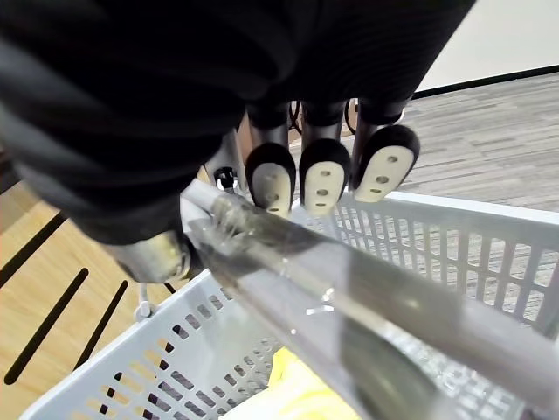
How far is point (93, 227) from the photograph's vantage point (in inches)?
2.71

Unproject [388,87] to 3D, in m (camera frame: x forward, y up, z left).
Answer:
(0.074, 0.037, -0.032)

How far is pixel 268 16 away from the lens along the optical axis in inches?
1.77

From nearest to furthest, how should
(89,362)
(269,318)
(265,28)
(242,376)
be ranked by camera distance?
1. (265,28)
2. (269,318)
3. (89,362)
4. (242,376)

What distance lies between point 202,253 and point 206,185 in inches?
1.22

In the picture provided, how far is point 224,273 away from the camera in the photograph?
92mm

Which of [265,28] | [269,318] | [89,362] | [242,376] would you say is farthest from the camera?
[242,376]

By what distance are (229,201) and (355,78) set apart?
60mm

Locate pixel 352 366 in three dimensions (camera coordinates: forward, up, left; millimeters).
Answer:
(62, -35, -19)

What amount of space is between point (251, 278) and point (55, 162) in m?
0.056

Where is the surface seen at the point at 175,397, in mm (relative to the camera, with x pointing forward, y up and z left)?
(234, -158, 87)

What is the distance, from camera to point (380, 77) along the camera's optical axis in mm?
69

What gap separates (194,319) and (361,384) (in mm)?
195

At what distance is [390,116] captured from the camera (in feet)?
0.311

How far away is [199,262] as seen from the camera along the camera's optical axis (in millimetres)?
103

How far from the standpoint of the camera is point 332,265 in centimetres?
7.2

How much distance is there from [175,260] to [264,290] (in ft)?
0.117

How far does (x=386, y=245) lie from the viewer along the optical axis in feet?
0.888

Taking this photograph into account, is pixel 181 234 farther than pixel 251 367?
No

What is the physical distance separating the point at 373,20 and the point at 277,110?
0.049m

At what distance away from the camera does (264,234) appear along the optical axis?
8.7cm

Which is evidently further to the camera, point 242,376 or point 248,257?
point 242,376

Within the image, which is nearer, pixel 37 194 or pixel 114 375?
pixel 37 194
